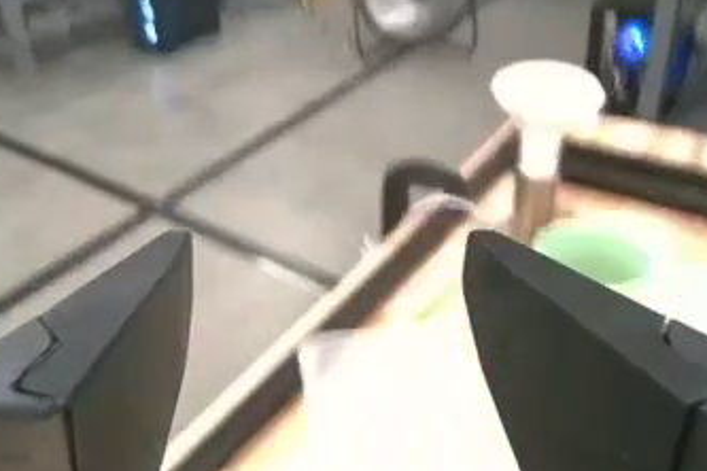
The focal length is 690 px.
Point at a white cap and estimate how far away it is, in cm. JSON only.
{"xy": [544, 90], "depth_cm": 61.3}
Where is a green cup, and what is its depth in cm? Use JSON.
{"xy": [597, 249], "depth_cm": 52.8}
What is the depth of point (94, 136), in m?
2.952
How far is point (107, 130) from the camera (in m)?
3.008
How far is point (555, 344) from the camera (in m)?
0.079
